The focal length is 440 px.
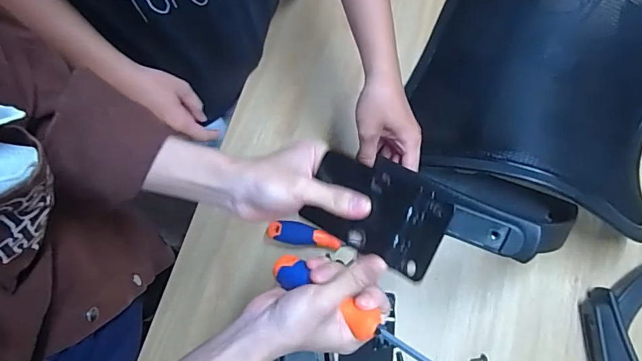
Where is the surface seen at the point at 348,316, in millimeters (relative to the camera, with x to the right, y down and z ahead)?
(23, 114, 371)

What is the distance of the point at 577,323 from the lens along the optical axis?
2.064 feet

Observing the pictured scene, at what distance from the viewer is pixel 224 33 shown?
1.872ft

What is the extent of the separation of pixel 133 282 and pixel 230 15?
349 mm

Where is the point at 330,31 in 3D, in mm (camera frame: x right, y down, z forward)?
(14, -242, 717)

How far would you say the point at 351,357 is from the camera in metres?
0.604

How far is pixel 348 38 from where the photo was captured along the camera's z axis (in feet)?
2.309

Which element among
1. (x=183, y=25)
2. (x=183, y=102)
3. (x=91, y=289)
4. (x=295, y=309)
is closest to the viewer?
(x=295, y=309)

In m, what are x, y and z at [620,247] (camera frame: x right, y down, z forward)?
(0.446, 0.100, 0.660)

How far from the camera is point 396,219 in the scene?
36.5 cm

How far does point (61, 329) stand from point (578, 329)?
642mm

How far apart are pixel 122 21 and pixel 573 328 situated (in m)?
0.711

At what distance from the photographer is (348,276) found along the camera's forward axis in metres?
0.352

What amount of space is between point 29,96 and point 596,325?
0.703 meters

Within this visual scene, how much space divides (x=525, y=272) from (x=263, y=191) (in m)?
0.463

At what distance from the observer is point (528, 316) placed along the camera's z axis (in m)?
0.626

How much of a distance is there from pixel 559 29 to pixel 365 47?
394 mm

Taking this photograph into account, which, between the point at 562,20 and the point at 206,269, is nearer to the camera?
the point at 206,269

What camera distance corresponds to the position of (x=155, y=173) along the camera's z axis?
39.0cm

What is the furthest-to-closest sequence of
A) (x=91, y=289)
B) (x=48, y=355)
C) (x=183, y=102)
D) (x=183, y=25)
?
(x=183, y=102)
(x=183, y=25)
(x=91, y=289)
(x=48, y=355)

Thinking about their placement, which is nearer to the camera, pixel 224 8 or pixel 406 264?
pixel 406 264

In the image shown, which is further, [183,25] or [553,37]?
[553,37]

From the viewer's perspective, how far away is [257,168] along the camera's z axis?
0.378m
